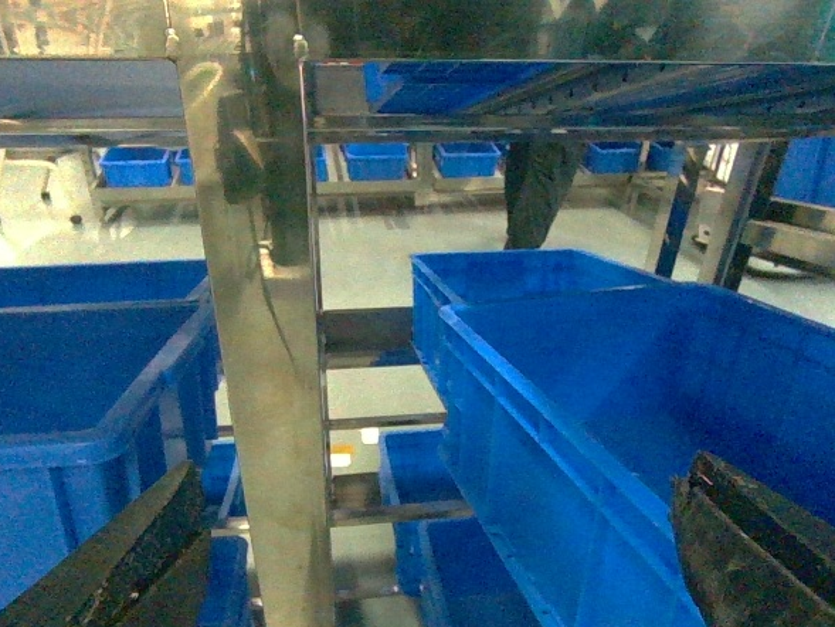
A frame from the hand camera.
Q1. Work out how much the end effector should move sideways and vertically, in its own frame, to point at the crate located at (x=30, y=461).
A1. 21.4 centimeters left, 14.7 centimeters down

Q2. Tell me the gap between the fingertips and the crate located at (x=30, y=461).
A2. 31.2 centimeters

